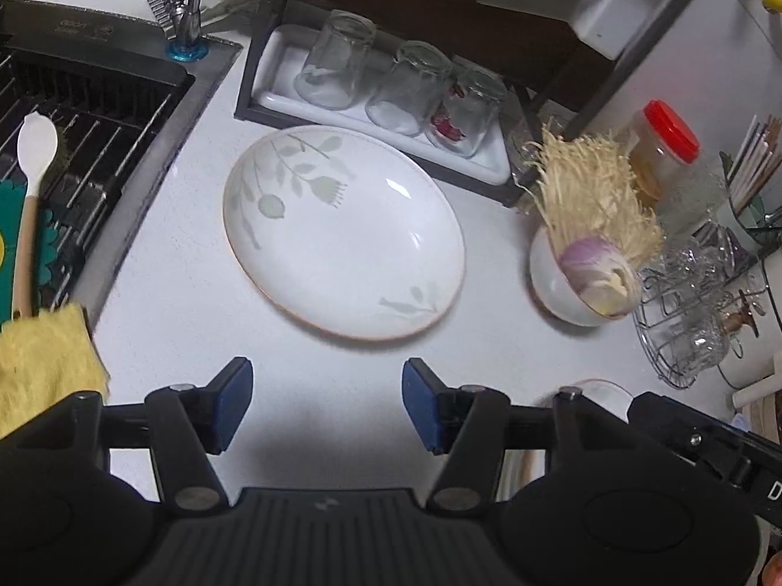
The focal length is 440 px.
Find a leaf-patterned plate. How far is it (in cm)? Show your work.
Pixel: (337, 225)
Edge pixels: (227, 182), (462, 283)
Size in pixels = sqrt((462 - 227)^2 + (283 - 182)^2) = 256 px
Physical size ≈ 18.5 cm
Distance = focal length * physical size / size in pixels = 440 * 18.5 / 256 = 31.8 cm
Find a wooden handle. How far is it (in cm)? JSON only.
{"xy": [22, 290], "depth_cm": 29.8}
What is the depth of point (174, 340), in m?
0.267
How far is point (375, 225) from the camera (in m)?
0.358
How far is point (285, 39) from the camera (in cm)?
43.9
